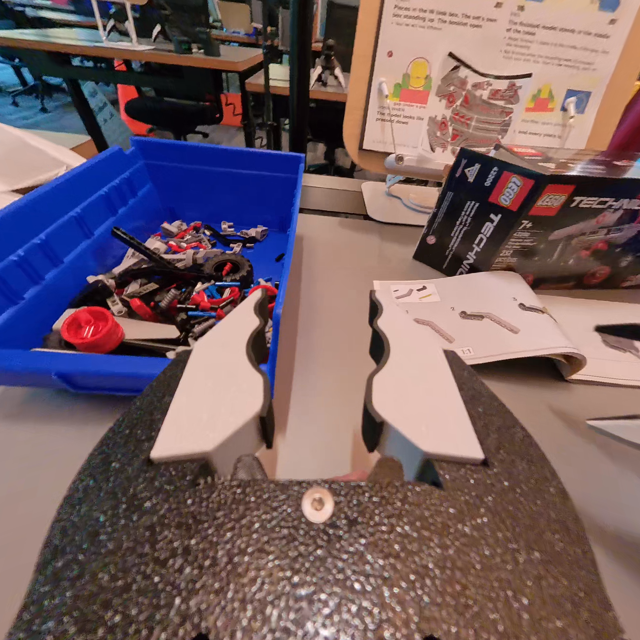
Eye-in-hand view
Input: I want to know how far point <113, 86> is from the camera. I need it in centimetres. Leave out the unit.
Output: 365.6
Input: So how far away from us is point <409, 115> in this picture in centimetres? Leave out the unit.
Output: 33.9
Input: So how far away from us is point <114, 48> in this picture in centimetres? Leave out the unit.
Output: 119.7
Input: depth from camera for point <140, 322>
I need it in centimetres. Leave out the unit.
Output: 22.4
Input: Guess how far point <72, 188> is from the lens. I need it in centimetres. Leave out the unit.
Output: 24.7
Input: If I'm looking through this camera, how far away is point <630, 72> in centimetres? Leave out the unit.
Output: 32.1
